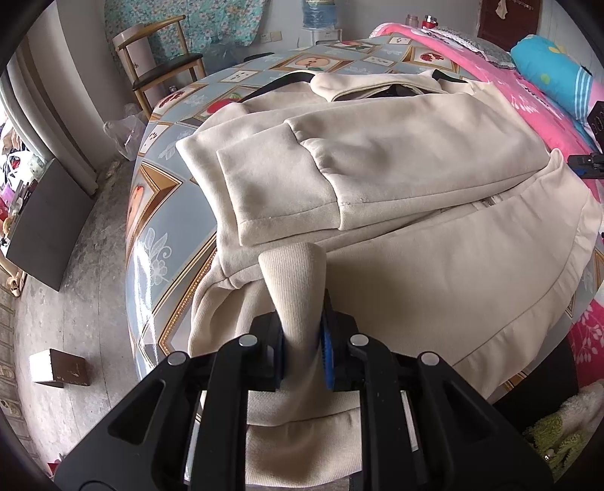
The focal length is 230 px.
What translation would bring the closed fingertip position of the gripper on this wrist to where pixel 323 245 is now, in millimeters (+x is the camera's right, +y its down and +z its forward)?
(12, -32, 7)

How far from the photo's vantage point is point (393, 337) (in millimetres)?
111

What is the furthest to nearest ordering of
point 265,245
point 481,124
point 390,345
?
point 481,124
point 265,245
point 390,345

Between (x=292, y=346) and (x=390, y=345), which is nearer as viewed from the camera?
(x=292, y=346)

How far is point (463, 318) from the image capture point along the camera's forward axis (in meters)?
0.109

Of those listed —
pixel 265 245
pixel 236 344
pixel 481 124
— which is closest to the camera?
pixel 236 344

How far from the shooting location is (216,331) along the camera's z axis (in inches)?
4.91

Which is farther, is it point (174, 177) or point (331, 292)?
point (174, 177)

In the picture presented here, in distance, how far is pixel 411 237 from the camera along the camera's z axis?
0.450 feet

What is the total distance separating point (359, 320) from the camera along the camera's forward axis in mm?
117

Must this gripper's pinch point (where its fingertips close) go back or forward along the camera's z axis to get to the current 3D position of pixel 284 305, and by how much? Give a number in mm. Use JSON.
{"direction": "back", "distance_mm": 40}

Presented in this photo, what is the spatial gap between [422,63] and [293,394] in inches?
23.52

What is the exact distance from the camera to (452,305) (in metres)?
0.115

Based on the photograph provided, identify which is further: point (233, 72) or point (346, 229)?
point (233, 72)

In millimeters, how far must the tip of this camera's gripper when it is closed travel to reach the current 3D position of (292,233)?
40

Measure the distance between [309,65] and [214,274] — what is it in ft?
1.398

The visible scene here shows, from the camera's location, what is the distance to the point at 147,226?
18.2 centimetres

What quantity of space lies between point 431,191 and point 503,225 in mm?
73

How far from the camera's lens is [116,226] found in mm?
807

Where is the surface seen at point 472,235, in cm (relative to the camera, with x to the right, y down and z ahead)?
(12.2, -0.3, 13.5)

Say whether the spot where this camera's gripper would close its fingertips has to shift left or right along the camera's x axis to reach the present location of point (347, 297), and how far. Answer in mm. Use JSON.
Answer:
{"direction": "right", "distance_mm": 24}

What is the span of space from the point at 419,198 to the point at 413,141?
92 mm

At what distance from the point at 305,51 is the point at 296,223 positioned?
1.676 ft

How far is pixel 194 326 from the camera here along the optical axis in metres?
0.118

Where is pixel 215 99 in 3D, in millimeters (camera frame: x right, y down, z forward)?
(-142, -225, 303)

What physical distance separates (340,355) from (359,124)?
209 millimetres

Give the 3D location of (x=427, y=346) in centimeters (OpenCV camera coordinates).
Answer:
(6.8, 5.9, 10.5)
